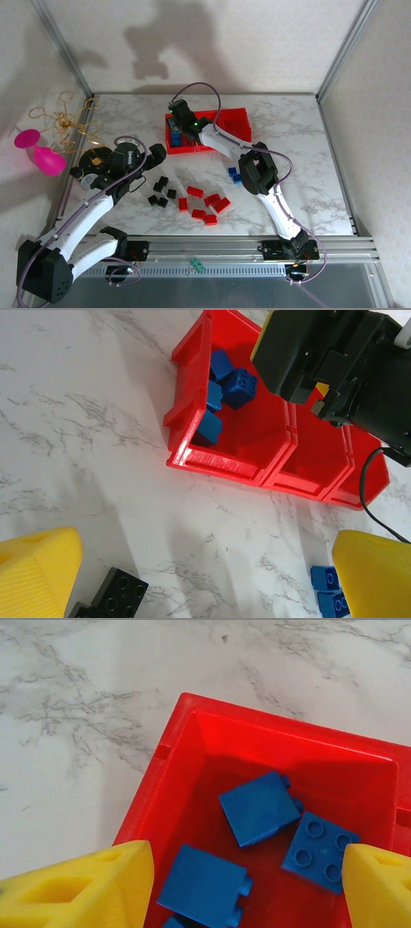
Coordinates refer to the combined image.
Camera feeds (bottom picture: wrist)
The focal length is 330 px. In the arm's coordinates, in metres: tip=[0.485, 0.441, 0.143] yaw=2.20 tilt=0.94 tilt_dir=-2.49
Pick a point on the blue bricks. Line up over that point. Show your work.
Blue bricks: at (315, 846)
Going straight down, the gripper lands at: (254, 884)
Gap right in the image: about 0.032 m
Gap up in the image: about 0.018 m
Image right, in the arm's axes = (cos(yaw), sin(yaw)) = (cos(2.20), sin(2.20)) = (-0.589, 0.808)
Image up, in the arm's axes = (-sin(yaw), cos(yaw)) = (-0.808, -0.589)
Move = gap right * image right + gap up * image up = 0.032 * (-0.589, 0.808) + 0.018 * (-0.808, -0.589) = (-0.033, 0.015) m
New position = tip + move = (0.485, 0.441) + (-0.033, 0.015) = (0.452, 0.456) m
Distance to move = sqrt((-0.033)^2 + 0.015^2) = 0.036 m
Lined up to begin with (within 0.02 m)? 0.036 >= 0.02, so no
